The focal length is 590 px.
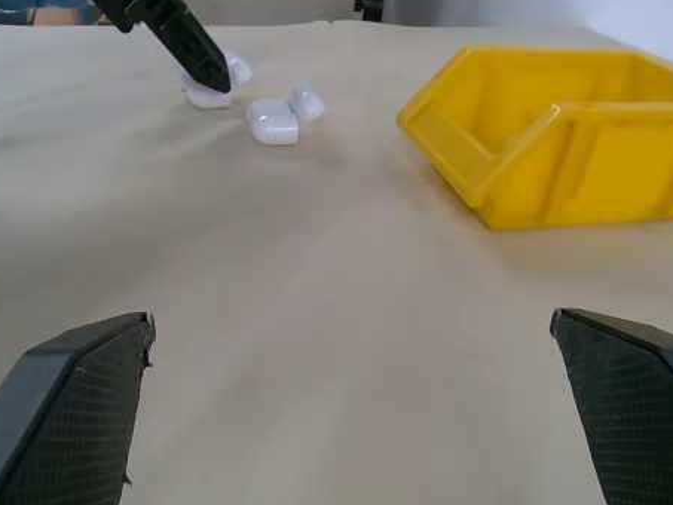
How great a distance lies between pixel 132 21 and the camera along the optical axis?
1.400 ft

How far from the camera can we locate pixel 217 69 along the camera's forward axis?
1.538 ft

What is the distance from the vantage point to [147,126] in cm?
46.6

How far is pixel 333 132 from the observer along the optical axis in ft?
1.594

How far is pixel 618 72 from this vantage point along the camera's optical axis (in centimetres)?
47.1

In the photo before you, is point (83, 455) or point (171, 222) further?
point (171, 222)

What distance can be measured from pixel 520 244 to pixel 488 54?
0.158 m

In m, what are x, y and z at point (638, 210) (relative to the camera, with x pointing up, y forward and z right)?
(0.027, 0.388, 0.197)

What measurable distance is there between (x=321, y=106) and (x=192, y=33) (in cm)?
11.0

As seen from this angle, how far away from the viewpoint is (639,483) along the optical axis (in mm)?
74

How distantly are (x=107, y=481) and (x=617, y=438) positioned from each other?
7.1 centimetres

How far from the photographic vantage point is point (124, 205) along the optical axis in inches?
14.04

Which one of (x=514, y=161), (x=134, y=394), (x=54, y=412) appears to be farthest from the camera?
(x=514, y=161)

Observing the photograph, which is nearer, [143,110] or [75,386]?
[75,386]

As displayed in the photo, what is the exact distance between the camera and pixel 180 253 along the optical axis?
31.6 centimetres

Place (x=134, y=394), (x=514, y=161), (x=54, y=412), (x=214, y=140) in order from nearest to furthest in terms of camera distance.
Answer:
(x=54, y=412) → (x=134, y=394) → (x=514, y=161) → (x=214, y=140)

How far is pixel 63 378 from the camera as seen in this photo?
6.8 centimetres

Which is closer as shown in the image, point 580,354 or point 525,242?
point 580,354

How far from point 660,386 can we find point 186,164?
0.380 metres

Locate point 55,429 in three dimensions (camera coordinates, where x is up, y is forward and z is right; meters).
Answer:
(-0.020, 0.063, -0.031)

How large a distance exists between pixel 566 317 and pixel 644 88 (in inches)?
16.93

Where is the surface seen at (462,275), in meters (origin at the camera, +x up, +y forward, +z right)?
(-0.013, 0.318, 0.068)

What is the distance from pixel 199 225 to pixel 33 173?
13.1 centimetres
